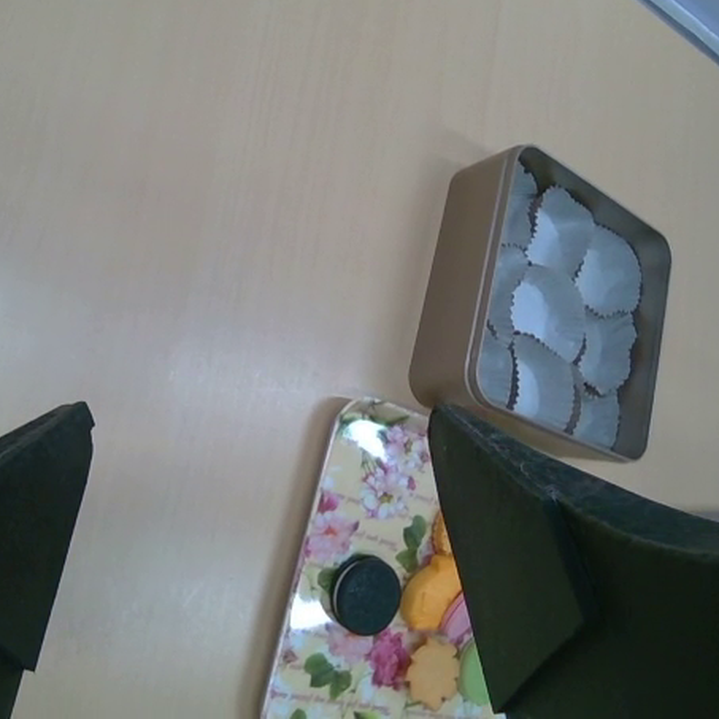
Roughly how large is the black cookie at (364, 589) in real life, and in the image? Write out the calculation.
Physical span ≈ 4.4 cm
Endpoints: (346, 628), (380, 559)
Span in pixels = √((380 − 346)² + (628 − 559)²) = 77 px
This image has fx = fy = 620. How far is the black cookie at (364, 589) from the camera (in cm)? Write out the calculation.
Distance = focal length × physical span ÷ span in pixels = 620 × 4.4 ÷ 77 = 35.4 cm
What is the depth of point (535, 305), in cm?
45.3
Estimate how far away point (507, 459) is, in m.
0.10
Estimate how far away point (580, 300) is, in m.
0.47
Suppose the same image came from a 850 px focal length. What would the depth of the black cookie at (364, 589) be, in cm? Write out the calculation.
Distance = focal length × physical span ÷ span in pixels = 850 × 4.4 ÷ 77 = 48.6 cm
